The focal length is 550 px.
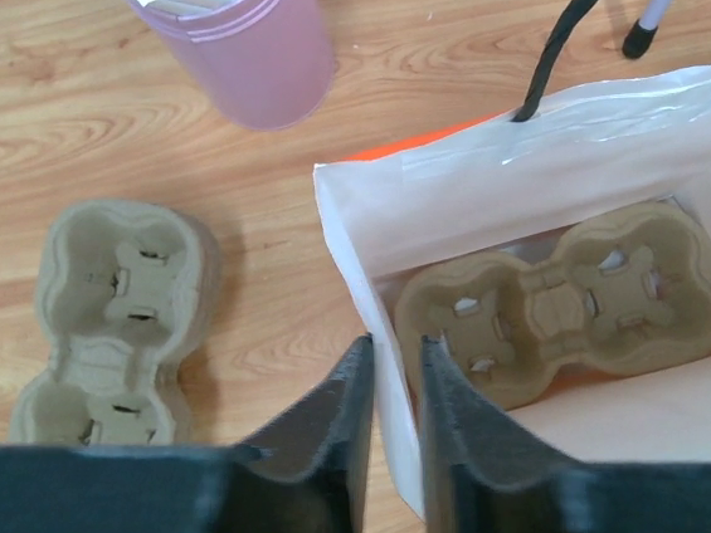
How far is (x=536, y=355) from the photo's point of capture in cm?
34.1

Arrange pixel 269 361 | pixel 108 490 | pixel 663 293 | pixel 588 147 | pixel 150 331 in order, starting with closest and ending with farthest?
pixel 108 490, pixel 588 147, pixel 663 293, pixel 150 331, pixel 269 361

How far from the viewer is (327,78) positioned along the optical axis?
42.4cm

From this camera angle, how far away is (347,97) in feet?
1.43

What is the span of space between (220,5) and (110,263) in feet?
0.66

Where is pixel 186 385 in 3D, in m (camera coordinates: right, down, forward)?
(-0.126, 0.090, 0.419)

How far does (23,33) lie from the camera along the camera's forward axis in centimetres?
46.8

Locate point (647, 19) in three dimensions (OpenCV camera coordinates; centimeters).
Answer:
(21.5, -18.3, 38.7)

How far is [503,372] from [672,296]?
122mm

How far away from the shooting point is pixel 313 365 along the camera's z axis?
16.24 inches

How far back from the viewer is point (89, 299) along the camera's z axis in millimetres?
383

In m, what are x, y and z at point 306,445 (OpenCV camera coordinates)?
(-0.007, 0.026, 0.079)

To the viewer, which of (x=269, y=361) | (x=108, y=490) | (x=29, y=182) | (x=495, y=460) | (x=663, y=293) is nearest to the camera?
(x=108, y=490)

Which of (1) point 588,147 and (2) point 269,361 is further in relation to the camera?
(2) point 269,361

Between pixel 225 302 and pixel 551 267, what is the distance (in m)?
0.24

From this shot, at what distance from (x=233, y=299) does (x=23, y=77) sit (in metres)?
0.25

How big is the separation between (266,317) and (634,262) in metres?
0.27

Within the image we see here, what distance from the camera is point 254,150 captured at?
17.24 inches

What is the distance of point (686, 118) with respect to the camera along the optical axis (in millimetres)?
249

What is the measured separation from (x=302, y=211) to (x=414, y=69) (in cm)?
14.4

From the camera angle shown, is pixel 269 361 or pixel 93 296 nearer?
pixel 93 296

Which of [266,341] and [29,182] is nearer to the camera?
[266,341]

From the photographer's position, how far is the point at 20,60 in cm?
46.5
